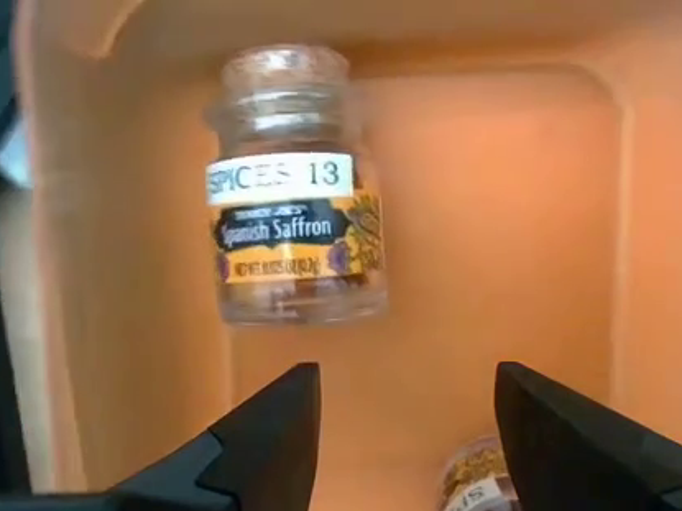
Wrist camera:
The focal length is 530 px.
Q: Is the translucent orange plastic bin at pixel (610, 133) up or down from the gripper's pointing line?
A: up
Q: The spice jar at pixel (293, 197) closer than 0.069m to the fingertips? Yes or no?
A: yes
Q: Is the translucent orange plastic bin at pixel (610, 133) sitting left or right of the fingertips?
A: right
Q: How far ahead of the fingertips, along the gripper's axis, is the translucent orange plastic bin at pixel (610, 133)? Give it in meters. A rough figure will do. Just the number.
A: 0.05
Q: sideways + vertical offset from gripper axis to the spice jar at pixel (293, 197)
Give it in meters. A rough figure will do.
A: left 0.02, up 0.04
